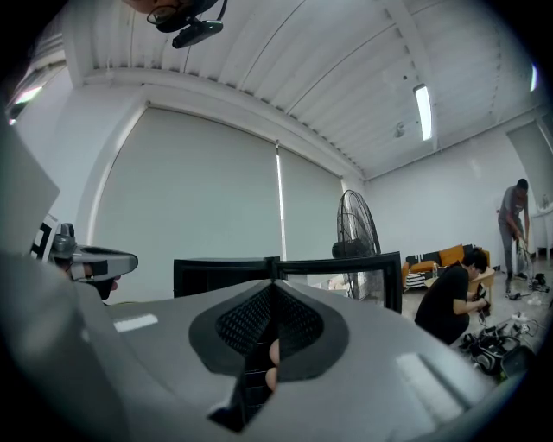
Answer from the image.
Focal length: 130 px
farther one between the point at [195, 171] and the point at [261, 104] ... the point at [261, 104]
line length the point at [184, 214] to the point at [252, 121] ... 139.6cm
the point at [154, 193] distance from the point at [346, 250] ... 147.9cm
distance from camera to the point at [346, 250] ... 73.7cm
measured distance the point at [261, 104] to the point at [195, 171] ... 122.4cm
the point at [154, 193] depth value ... 82.3cm
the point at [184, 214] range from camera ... 94.0cm
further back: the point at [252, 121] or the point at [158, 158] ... the point at [252, 121]
